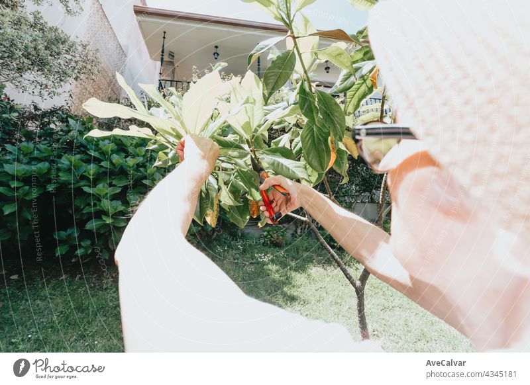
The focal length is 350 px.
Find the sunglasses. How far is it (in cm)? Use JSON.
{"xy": [378, 141], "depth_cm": 58.9}
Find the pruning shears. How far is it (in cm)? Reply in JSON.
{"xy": [264, 192], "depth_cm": 84.4}
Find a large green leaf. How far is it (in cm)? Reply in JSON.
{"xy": [129, 114], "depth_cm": 66.1}
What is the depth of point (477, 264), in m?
0.493
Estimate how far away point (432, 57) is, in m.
0.485
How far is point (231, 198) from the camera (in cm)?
84.7
